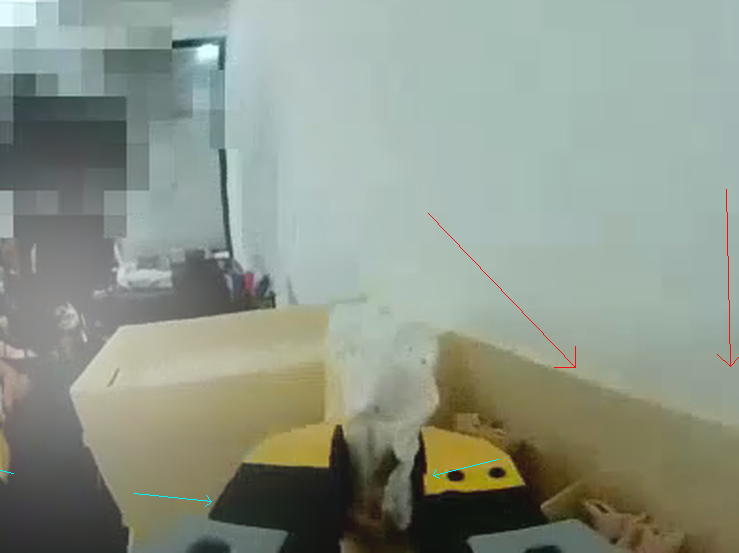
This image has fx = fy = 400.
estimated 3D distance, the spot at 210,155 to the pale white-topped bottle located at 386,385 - 263.7 cm
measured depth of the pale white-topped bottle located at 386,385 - 11.2 cm
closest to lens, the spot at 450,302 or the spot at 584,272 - the spot at 584,272
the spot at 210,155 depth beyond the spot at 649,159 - 228.3 cm
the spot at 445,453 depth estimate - 9.1 cm
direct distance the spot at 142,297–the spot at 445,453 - 142.6 cm
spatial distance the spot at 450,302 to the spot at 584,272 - 10.5 cm
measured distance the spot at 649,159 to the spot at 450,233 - 13.3 cm
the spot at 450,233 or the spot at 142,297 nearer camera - the spot at 450,233
